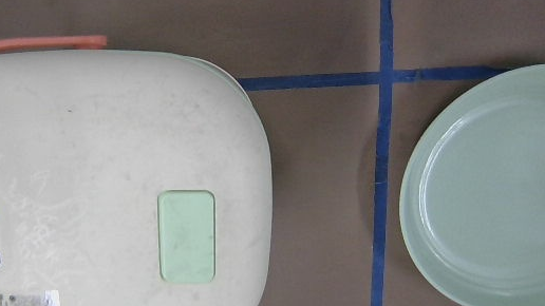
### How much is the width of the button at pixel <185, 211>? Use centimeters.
2.5 cm

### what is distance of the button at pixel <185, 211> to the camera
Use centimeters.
21.9 cm

